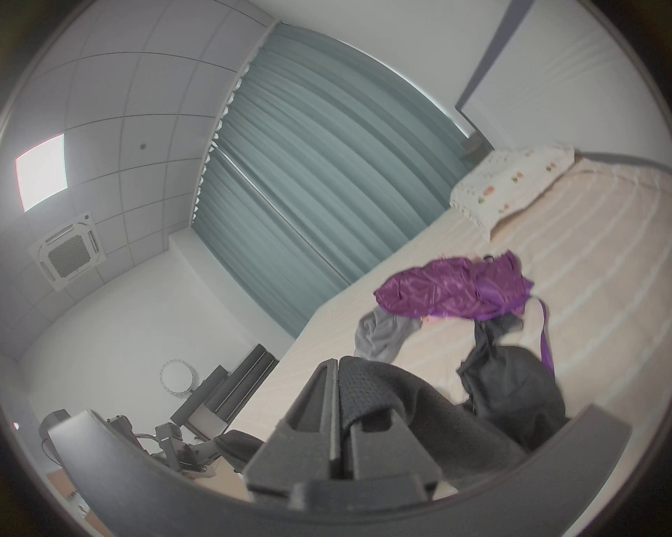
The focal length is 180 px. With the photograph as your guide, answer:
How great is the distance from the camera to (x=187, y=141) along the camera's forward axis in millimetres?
1498

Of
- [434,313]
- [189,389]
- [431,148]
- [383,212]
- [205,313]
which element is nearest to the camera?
[434,313]

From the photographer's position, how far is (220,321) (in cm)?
260.4

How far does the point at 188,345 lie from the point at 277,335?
4.636 ft

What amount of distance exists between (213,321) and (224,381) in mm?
999

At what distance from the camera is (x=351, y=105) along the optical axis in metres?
1.169

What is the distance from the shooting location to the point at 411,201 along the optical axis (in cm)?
137.6

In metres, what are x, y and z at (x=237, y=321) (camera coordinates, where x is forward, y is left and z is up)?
(2.533, 1.510, -0.812)

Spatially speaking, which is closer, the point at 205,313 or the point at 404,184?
the point at 404,184

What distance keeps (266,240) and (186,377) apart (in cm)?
228.5

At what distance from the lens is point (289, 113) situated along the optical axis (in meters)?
1.354

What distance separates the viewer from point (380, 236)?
1.621 meters

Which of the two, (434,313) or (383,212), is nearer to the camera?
(434,313)

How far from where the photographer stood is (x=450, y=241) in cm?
69.4

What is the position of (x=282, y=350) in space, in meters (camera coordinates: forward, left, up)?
(2.717, 0.858, -1.318)

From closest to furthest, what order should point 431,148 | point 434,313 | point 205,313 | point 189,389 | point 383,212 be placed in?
1. point 434,313
2. point 431,148
3. point 383,212
4. point 189,389
5. point 205,313

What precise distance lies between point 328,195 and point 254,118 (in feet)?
3.988

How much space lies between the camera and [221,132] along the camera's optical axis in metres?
1.680

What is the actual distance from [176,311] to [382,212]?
10.495 feet

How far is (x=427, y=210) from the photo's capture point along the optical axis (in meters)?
1.362

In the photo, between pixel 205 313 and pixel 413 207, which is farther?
pixel 205 313

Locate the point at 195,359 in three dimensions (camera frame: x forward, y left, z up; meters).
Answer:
(2.079, 2.054, -1.331)

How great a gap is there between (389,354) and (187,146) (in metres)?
2.826
